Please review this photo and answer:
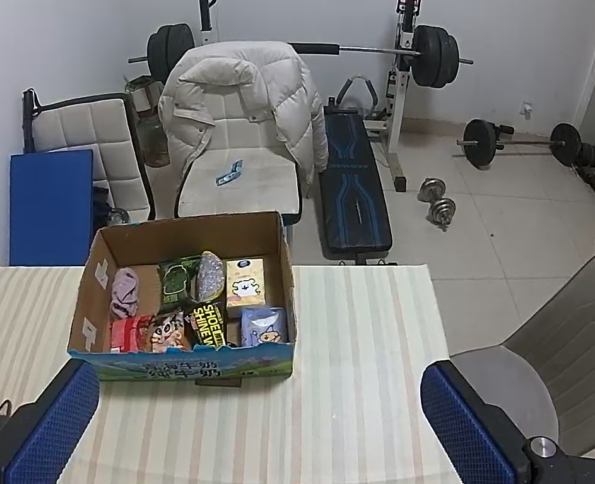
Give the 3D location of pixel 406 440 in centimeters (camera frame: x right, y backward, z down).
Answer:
(16.5, -50.0, 28.6)

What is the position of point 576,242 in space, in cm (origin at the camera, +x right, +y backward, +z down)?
(155.9, -175.1, -1.2)

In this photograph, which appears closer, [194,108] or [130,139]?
[130,139]

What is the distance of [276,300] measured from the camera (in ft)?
2.14

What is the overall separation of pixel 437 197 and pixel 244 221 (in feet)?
4.74

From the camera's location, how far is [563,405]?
73.7 cm

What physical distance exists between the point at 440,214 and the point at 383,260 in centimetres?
38.7

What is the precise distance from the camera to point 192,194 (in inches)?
51.06

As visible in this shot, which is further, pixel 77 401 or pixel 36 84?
pixel 36 84

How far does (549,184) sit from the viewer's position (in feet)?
6.83

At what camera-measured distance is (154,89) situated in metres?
1.80

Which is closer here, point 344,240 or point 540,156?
point 344,240

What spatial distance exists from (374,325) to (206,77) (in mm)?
1049

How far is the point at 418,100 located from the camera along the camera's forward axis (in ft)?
7.17

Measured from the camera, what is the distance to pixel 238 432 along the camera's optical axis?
50.4cm

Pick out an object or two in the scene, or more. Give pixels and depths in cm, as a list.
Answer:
- pink cloth (125, 292): 60.0 cm
- open cardboard box (85, 302): 54.5 cm
- blue tissue pack (263, 326): 58.1 cm
- yellow tissue pack (245, 284): 61.4 cm
- striped tablecloth (357, 328): 62.8 cm

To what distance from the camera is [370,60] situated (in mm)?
1947

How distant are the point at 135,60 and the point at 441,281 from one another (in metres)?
1.74
